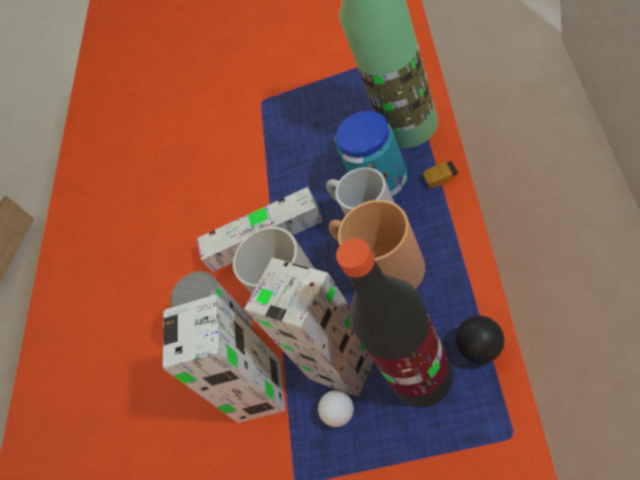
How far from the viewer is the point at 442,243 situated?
2.963ft

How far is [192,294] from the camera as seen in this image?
2.760ft

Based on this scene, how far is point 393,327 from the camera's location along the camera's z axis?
0.63 m

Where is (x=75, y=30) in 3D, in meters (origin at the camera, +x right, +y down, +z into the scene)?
(-1.012, -0.867, 2.729)

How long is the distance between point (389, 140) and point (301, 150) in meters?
0.22

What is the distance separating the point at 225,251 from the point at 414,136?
0.33m

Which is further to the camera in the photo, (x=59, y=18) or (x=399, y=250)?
(x=59, y=18)

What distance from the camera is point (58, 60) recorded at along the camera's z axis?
2647mm

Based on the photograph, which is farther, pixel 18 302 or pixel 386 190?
pixel 18 302

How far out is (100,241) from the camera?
1.13 meters

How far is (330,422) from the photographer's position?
78.7 centimetres

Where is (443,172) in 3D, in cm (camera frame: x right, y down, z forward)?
(17.7, -9.7, 94.4)

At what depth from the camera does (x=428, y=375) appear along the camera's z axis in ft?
2.37

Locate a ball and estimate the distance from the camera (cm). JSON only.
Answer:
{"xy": [480, 339], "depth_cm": 75.5}

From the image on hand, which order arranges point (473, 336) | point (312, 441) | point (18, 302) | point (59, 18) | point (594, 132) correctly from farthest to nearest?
point (59, 18), point (18, 302), point (594, 132), point (312, 441), point (473, 336)

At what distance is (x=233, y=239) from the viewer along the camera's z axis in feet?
3.21

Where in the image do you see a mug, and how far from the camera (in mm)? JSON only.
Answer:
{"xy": [384, 237], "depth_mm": 914}

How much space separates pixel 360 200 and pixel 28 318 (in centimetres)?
58.5

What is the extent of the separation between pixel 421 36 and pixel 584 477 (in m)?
0.86
